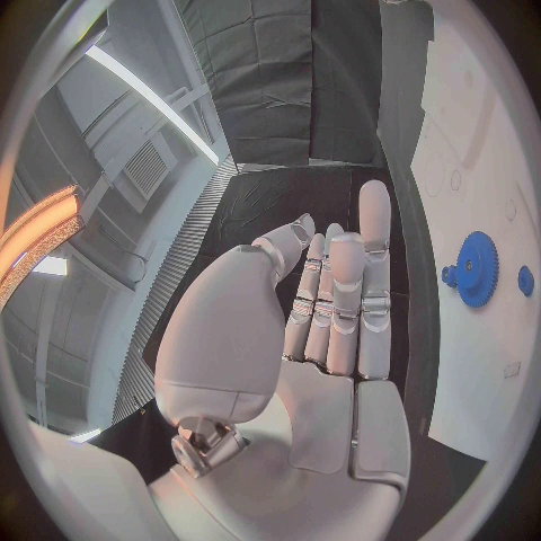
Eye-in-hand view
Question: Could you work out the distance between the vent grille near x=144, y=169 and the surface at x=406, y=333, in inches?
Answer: Best guess: 106.4 in.

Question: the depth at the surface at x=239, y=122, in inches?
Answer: Roughly 37.0 in.

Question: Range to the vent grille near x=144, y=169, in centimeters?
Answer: It's 135.5 cm away.

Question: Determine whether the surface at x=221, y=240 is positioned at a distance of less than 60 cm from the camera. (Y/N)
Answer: N

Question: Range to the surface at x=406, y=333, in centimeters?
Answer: About 55.8 cm from the camera.

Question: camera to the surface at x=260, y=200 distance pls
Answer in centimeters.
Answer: Approximately 113.9 cm.

